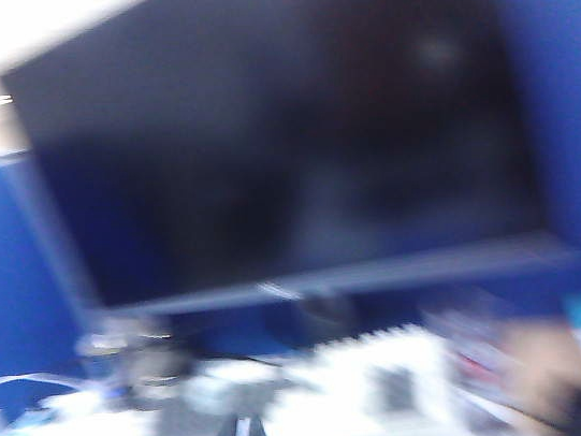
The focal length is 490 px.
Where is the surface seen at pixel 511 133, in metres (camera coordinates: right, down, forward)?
(0.191, -0.073, 0.426)

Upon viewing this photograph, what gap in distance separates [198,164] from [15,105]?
28.8cm

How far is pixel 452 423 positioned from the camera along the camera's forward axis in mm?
519

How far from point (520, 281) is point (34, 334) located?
0.759 m

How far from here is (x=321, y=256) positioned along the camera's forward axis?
0.542 metres

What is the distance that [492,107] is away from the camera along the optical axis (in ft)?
1.394

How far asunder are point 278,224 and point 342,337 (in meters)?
0.214

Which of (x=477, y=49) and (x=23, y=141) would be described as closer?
(x=477, y=49)

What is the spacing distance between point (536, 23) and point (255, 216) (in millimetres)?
353

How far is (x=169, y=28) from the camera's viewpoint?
0.524 metres

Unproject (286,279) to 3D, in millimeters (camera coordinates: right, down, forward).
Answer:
(-5, 73, 572)

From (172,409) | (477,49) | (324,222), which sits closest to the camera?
(477,49)

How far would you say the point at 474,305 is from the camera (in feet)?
1.900

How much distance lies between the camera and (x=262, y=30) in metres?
0.483

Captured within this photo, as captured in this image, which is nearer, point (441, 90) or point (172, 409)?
point (441, 90)

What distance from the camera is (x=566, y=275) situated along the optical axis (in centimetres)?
56.9

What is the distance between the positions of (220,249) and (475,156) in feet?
1.016

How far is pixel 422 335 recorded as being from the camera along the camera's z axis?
58.8cm

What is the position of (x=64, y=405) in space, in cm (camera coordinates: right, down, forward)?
(-35.5, 29.5, 76.9)

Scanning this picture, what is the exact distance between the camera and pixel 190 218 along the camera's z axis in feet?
1.964

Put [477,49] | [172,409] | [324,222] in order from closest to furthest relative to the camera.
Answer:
[477,49], [324,222], [172,409]

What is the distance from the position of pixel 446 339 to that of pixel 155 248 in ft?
1.241
